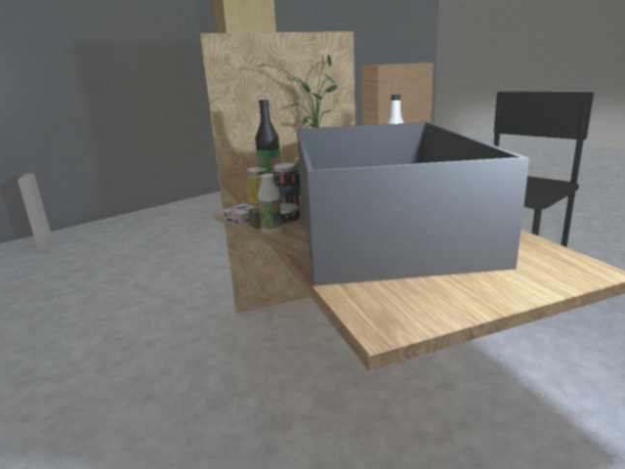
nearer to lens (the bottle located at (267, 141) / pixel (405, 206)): pixel (405, 206)
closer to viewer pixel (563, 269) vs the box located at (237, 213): pixel (563, 269)
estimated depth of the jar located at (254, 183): 1.35 meters
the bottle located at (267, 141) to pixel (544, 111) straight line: 1.35 meters
